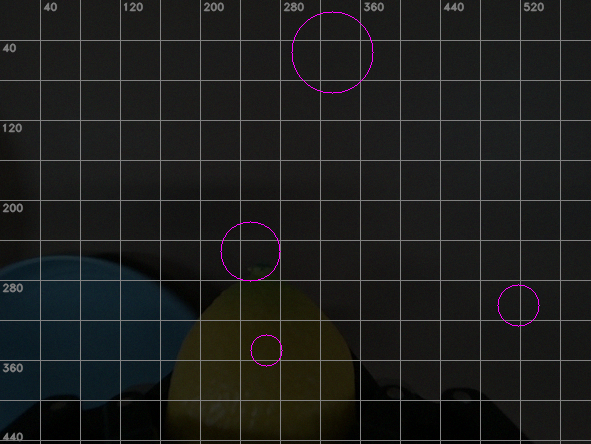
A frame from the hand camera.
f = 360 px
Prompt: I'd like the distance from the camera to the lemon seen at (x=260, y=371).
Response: 9.6 centimetres, roughly.

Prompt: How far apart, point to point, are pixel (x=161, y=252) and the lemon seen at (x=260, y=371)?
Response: About 15.0 centimetres, straight-line.

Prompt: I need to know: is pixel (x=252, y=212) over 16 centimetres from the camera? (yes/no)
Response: Yes

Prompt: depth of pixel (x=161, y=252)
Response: Around 22.4 centimetres.

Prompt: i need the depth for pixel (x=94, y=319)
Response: Looks like 22.6 centimetres.

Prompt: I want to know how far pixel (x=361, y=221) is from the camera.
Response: 20.6 centimetres or so.

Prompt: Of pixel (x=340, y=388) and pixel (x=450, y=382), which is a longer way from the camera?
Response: Pixel (x=450, y=382), it's more distant.

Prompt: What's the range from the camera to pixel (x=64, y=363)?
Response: 23.4 centimetres from the camera.

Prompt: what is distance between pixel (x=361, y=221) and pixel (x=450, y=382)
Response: They're about 11.1 centimetres apart.

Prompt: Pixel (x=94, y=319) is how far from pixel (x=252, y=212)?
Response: Around 12.4 centimetres, point to point.

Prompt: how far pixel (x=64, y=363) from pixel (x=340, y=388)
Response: I get 21.5 centimetres.

